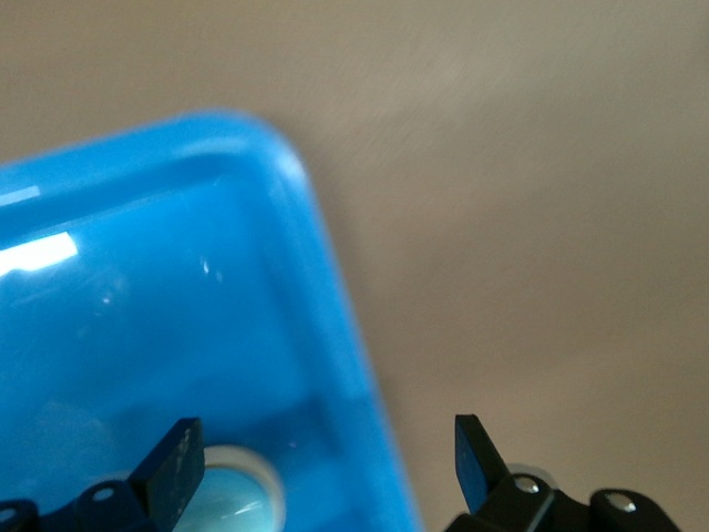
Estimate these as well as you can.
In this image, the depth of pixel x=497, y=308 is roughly 24cm.
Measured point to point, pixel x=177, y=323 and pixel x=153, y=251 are 3cm apart.
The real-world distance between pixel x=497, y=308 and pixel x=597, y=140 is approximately 11cm.
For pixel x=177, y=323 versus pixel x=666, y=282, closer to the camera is pixel x=177, y=323.
